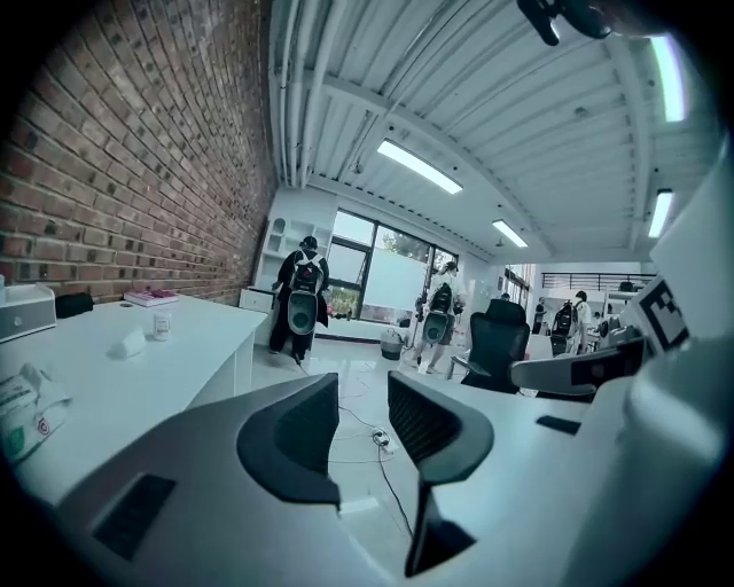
When you look at this photo, can you tell me which of the two, the spot at x=391, y=189 or the spot at x=356, y=284, is positioned farther away from the camera that took it?
Answer:
The spot at x=356, y=284.
Farther one, the spot at x=479, y=335 or the spot at x=325, y=163?
Answer:
The spot at x=325, y=163.
I'm trying to figure out if the spot at x=254, y=302 or the spot at x=307, y=227 is closer to the camera. Which?
Answer:
The spot at x=254, y=302.
Estimate depth: the spot at x=487, y=239. In feet, please.
Answer:
11.6 ft.
Straight-line distance, the spot at x=307, y=227 to the spot at x=479, y=335? In feet, please.
Answer:
8.6 ft.
